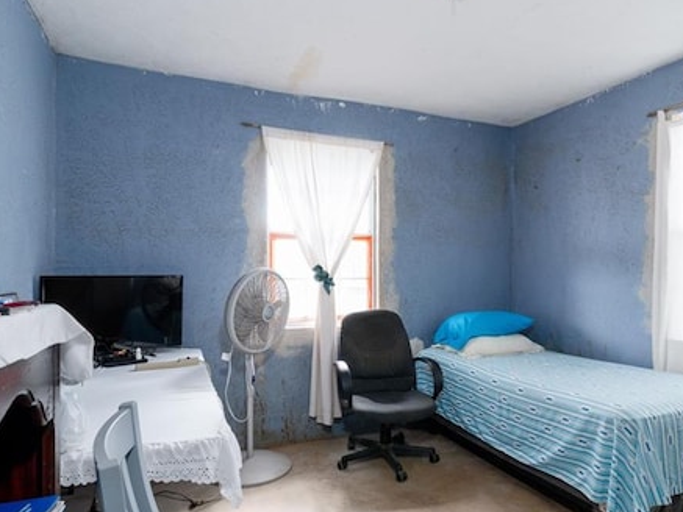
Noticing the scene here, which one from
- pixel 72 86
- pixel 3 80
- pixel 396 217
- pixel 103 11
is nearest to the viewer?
pixel 3 80

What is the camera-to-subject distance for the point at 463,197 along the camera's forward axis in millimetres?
3883

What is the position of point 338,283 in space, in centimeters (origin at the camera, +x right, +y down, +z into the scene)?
(-1, 23, 355)

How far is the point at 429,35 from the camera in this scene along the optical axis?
2.52 metres

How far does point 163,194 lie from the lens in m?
3.10

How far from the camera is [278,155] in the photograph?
10.9 ft

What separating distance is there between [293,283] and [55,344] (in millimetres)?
2235

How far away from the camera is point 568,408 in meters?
2.11

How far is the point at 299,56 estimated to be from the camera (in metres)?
2.84

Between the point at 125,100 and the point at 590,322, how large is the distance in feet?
11.9

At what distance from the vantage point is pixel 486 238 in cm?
395

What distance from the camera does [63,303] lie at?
8.43 ft

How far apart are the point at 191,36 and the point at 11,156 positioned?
1.16 m

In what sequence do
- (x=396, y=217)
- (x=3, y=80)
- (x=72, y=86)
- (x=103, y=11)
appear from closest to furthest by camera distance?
(x=3, y=80) → (x=103, y=11) → (x=72, y=86) → (x=396, y=217)

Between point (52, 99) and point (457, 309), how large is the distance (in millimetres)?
3211

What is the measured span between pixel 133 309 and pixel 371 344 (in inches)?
60.6

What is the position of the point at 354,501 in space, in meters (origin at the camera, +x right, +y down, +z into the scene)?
(0.08, 1.40, 2.42)

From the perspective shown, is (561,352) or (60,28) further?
(561,352)

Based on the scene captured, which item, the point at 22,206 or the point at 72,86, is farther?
the point at 72,86

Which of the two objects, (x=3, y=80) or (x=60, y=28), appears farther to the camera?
(x=60, y=28)

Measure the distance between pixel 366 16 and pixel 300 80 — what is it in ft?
2.98

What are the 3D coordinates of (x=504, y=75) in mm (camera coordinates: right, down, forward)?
(1118, -1221, 3004)

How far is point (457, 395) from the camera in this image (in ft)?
9.80
